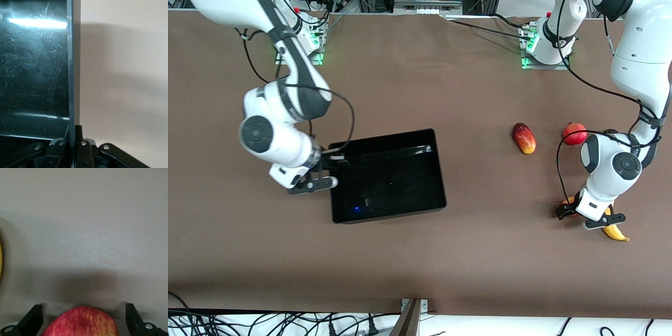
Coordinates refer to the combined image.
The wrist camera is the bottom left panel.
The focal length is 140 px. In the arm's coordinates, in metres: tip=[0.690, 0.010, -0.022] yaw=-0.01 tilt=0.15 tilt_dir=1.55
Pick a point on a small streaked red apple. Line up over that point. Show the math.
Small streaked red apple: pixel (81, 325)
Spot straight below the gripper: (84, 307)
Offset right in the picture ≈ 0.000 m
Offset up in the picture ≈ 0.002 m
Picture right, in the arm's axes = (cos(yaw), sin(yaw)) = (cos(-0.01), sin(-0.01)) = (1.000, -0.010)
Picture up, in the arm's axes = (-sin(yaw), cos(yaw)) = (0.010, 1.000)
Move = offset right · picture right + offset up · picture up = 0.000 · (1.000, -0.010) + 0.002 · (0.010, 1.000) = (0.000, 0.002) m
Goal = tip + move = (0.690, 0.010) + (0.000, 0.002) = (0.690, 0.012) m
Distance to move = √(0.000² + 0.002²) = 0.002 m
Lined up before the move (within 0.02 m)? 0.002 < 0.02, so yes
